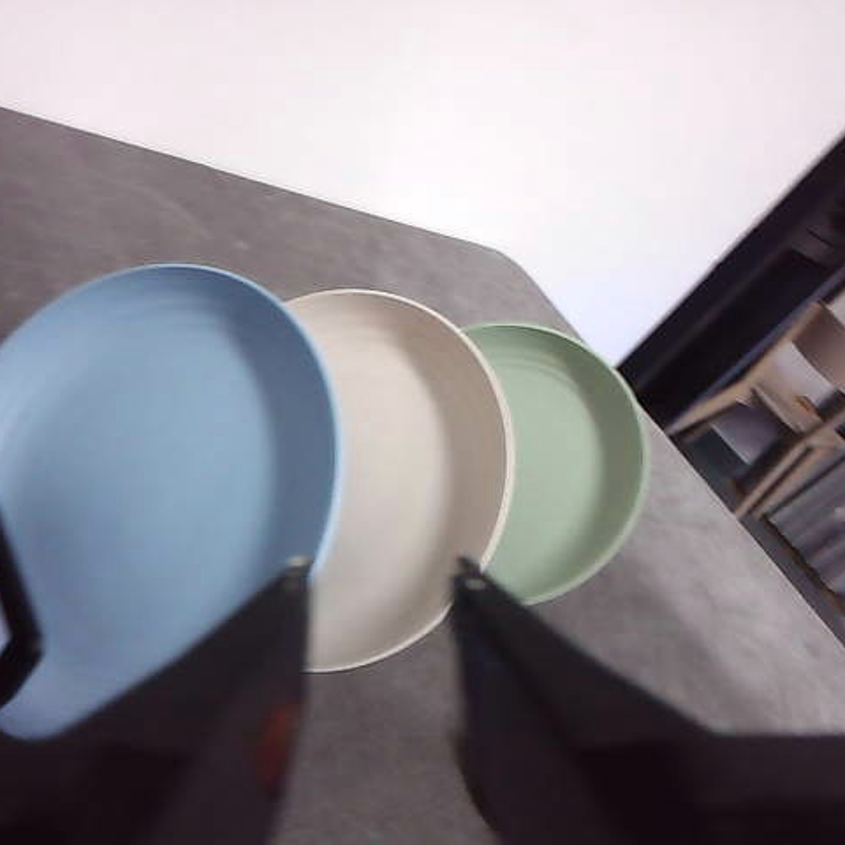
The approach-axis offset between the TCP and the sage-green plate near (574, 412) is 15.5 inches.
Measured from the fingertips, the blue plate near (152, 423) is 9.7 inches away.
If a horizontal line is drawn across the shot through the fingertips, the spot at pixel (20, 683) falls below it.
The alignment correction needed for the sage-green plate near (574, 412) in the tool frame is 5.1 inches right and 4.3 inches down.
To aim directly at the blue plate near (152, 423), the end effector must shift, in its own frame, down.
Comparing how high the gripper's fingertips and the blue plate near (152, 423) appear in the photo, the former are lower.
